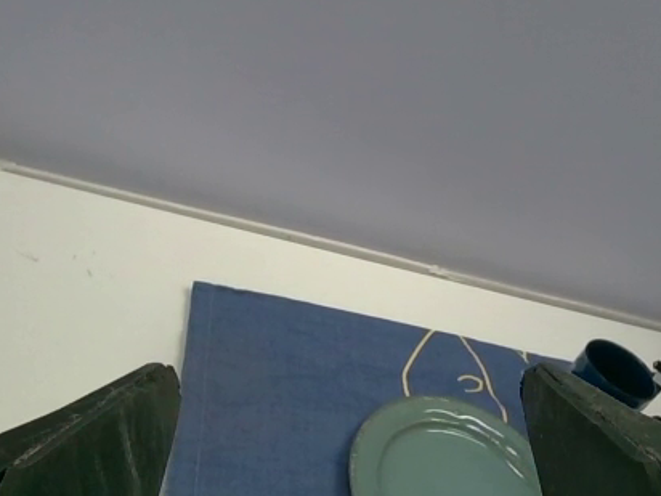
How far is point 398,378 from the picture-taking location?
2.082ft

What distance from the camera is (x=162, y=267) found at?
663 mm

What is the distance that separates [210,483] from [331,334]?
0.734 feet

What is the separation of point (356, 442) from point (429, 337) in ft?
0.67

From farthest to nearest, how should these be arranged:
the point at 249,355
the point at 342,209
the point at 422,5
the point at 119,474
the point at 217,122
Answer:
the point at 342,209
the point at 217,122
the point at 422,5
the point at 249,355
the point at 119,474

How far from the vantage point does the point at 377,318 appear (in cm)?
70.4

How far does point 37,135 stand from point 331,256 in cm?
35.2

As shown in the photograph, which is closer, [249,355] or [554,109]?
[249,355]

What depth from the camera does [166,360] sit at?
562mm

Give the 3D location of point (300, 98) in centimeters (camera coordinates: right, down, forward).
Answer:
(-3.1, -16.3, 71.0)

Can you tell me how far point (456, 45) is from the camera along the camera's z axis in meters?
0.69

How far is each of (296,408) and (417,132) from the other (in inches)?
14.08

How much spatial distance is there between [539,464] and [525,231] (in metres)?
0.73

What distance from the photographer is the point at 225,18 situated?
25.98 inches

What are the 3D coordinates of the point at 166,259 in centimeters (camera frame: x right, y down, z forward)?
(-17.2, 1.3, 67.6)

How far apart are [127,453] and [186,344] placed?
0.47 meters

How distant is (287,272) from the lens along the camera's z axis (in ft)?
2.39

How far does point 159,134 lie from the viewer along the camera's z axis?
0.72 m

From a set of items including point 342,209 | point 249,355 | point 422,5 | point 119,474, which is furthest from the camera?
point 342,209

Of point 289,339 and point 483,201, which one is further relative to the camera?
point 483,201

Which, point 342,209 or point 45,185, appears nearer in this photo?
point 45,185

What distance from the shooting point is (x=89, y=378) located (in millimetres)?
520

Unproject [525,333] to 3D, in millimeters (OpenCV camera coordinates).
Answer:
(251, 109, 787)
